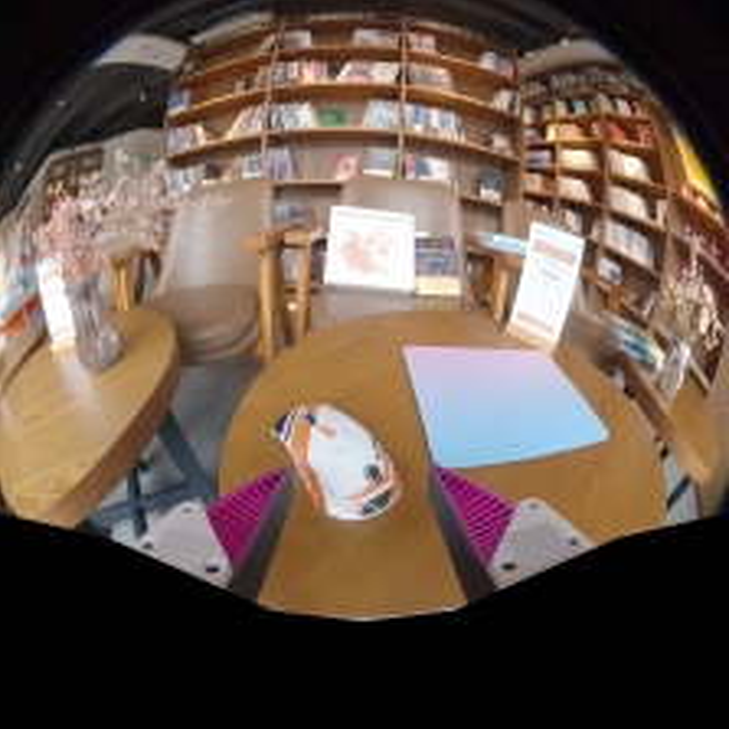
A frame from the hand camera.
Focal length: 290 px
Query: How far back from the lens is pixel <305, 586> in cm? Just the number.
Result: 14.5
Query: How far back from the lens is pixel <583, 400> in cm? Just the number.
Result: 32.2
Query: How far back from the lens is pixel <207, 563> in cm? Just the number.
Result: 6.1
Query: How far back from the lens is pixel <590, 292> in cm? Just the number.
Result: 186.5
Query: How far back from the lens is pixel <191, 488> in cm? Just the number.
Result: 55.9
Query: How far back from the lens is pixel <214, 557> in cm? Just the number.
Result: 6.5
